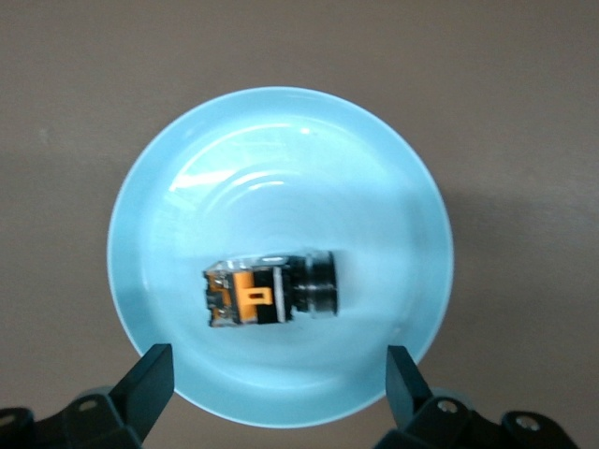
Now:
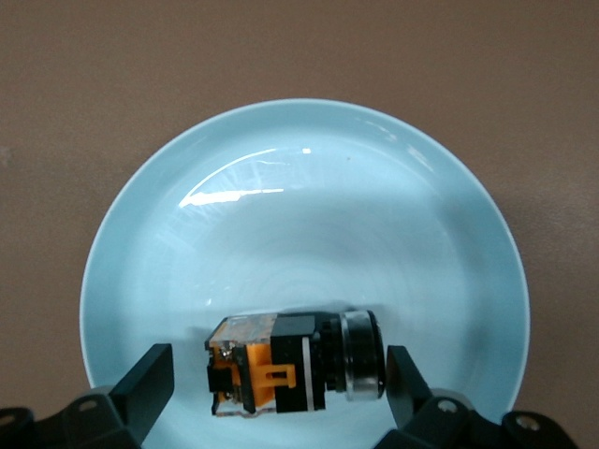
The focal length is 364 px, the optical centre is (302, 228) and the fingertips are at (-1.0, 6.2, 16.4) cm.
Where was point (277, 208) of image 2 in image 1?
[261, 176]
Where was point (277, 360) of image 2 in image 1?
[257, 284]
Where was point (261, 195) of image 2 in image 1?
[248, 164]
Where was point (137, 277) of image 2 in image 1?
[150, 229]
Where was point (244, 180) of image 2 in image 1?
[234, 152]
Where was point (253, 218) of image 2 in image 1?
[242, 184]
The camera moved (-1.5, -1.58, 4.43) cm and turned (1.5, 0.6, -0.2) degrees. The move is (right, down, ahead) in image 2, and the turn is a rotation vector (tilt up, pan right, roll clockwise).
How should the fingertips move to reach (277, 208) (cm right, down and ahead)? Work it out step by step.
Match in image 1: (261, 176)
Lens distortion: small
With the camera's turn undone = (261, 176) rotated by (-1.5, -0.6, 0.2) degrees = (257, 185)
Shift in y = 185 - 208 = -23 px
Pixels from centre = 185 - 228 = -43 px
Depth = (focal length * move down - pixels from centre * move ahead) / shift = (364 * (-1.58) - (-43) * 4.43) / (-23) = (-575.12 - (-190.49)) / (-23) = -384.63 / (-23) = 16.7 cm
Right of the camera = (x - centre x) * depth / focal length = (277 - 302) * 16.7 / 364 = -1.1 cm
Down from the camera = (y - centre y) * depth / focal length = (208 - 228) * 16.7 / 364 = -0.9 cm
Offset = (right, down, depth) - fingertips = (-1.1, -0.9, 16.7) - (-1.0, 6.2, 16.4) = (-0.1, -7.1, 0.3) cm
Between the fingers? no
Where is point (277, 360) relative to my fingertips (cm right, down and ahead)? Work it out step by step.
Match in image 1: (257, 284)
Lens distortion: small
With the camera's turn undone = (257, 284) rotated by (-1.5, -0.6, 0.2) degrees = (253, 294)
Shift in y = 294 - 360 = -66 px
Pixels from centre = 294 - 228 = 66 px
Depth = (focal length * move down - pixels from centre * move ahead) / shift = (364 * (-1.58) - 66 * 4.43) / (-66) = (-575.12 - 292.38) / (-66) = -867.5 / (-66) = 13.1 cm
Right of the camera = (x - centre x) * depth / focal length = (277 - 302) * 13.1 / 364 = -0.9 cm
Down from the camera = (y - centre y) * depth / focal length = (360 - 228) * 13.1 / 364 = 4.8 cm
Offset = (right, down, depth) - fingertips = (-0.9, 4.8, 13.1) - (-1.0, 6.2, 16.4) = (0.1, -1.4, -3.3) cm
Between the fingers? maybe
